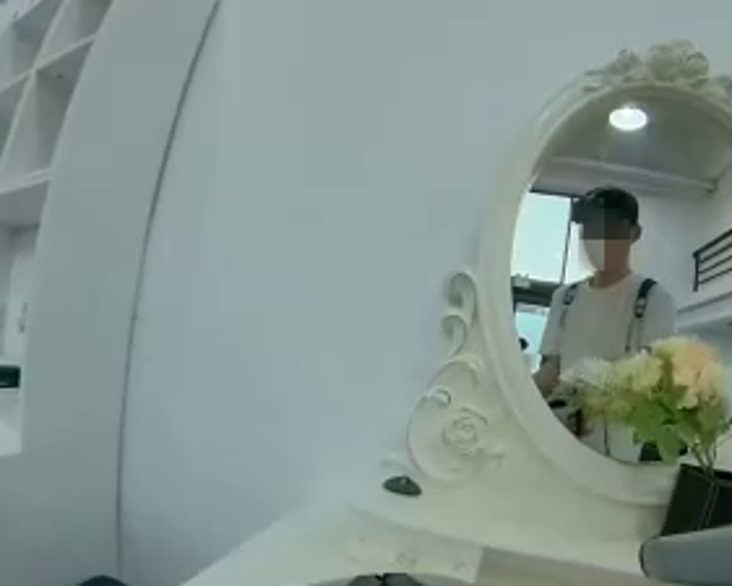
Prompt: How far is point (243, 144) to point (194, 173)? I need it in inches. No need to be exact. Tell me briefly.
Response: approx 5 inches

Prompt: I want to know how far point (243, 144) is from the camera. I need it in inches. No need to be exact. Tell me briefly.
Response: It's 32 inches away.

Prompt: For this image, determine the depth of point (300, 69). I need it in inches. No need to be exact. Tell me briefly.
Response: Maybe 32 inches.

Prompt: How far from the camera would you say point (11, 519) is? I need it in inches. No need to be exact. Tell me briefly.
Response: 20 inches from the camera.

